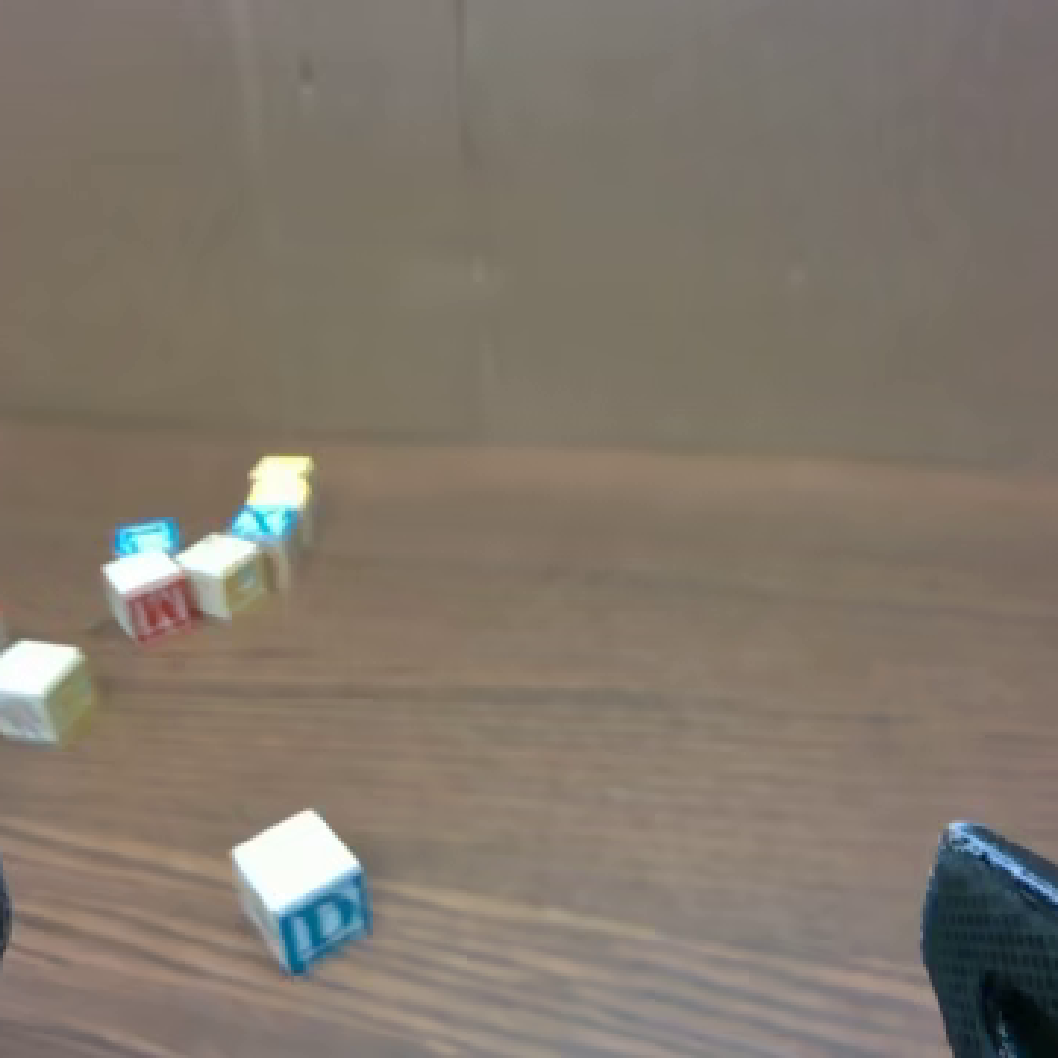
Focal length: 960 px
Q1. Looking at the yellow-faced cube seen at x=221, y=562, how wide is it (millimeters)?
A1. 35 millimeters

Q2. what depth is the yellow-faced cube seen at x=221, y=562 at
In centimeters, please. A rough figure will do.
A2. 46 centimeters

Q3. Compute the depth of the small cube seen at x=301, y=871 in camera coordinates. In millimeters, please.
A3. 290 millimeters

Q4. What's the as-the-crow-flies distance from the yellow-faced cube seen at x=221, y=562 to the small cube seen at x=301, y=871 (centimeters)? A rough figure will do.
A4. 21 centimeters

